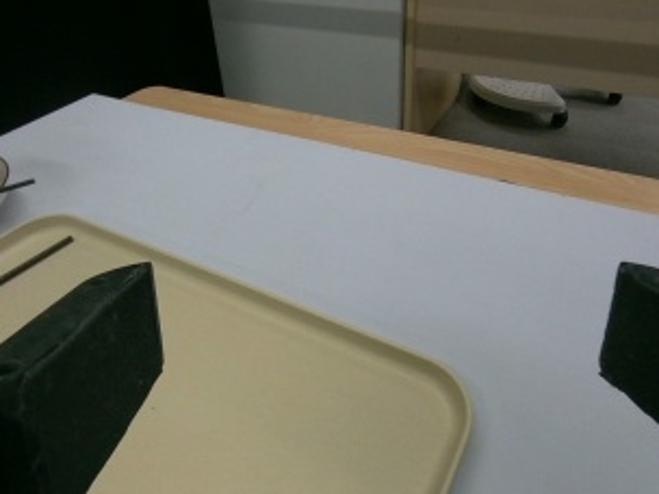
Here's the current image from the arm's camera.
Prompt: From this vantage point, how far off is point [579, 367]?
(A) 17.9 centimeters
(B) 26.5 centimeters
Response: B

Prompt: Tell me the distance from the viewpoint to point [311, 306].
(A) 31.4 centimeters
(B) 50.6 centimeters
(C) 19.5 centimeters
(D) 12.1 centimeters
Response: A

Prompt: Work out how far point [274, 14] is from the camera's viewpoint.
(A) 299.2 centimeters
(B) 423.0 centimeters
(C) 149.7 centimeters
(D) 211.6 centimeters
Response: C

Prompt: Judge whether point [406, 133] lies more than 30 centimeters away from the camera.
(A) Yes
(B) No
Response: A

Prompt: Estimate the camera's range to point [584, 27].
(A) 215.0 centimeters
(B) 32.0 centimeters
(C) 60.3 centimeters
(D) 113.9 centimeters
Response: D

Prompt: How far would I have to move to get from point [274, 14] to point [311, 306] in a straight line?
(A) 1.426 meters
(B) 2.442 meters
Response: A

